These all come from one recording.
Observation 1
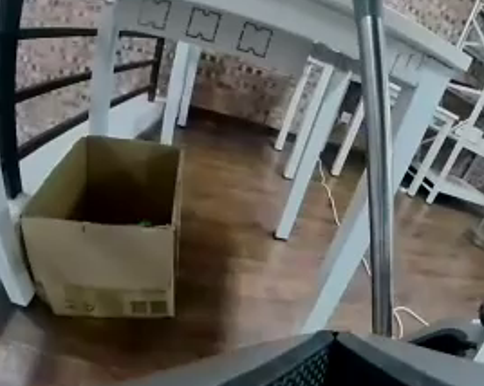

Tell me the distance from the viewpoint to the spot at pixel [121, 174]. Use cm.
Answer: about 89.7cm
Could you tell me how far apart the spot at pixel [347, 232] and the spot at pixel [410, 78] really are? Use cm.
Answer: about 29.0cm
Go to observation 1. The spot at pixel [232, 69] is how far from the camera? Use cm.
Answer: about 203.1cm
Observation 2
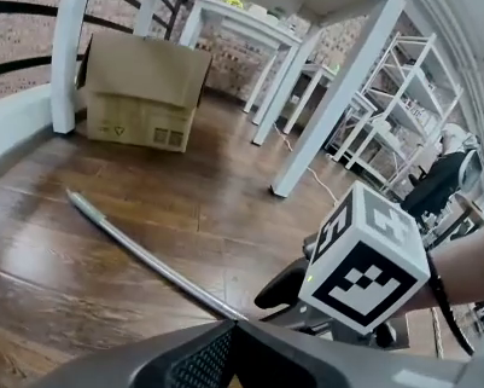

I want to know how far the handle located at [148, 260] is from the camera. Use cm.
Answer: about 24.3cm
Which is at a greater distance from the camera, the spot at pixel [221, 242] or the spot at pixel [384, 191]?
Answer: the spot at pixel [384, 191]
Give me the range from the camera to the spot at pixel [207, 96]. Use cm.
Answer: about 181.4cm
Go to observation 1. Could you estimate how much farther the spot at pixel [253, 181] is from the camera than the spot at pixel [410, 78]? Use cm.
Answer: about 114.2cm
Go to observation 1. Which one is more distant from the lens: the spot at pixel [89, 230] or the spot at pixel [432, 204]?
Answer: the spot at pixel [432, 204]
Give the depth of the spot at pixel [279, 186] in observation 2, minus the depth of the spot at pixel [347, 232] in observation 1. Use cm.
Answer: 10.6cm
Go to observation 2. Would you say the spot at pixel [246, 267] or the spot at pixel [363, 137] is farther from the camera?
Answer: the spot at pixel [363, 137]
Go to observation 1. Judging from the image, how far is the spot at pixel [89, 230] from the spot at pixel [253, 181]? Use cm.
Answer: about 103.1cm
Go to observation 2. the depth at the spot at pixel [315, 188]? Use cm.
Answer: about 88.1cm
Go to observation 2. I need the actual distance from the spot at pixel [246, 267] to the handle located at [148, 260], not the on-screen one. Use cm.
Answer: about 17.6cm
